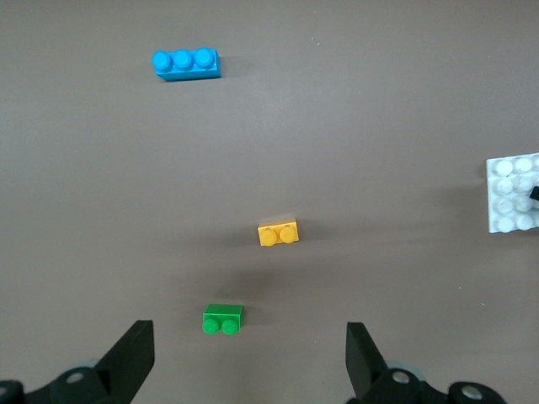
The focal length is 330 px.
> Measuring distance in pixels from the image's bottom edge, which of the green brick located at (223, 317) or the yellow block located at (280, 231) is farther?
the yellow block
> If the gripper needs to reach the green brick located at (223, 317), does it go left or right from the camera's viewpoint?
left
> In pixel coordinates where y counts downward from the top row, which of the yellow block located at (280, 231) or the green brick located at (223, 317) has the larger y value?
the green brick
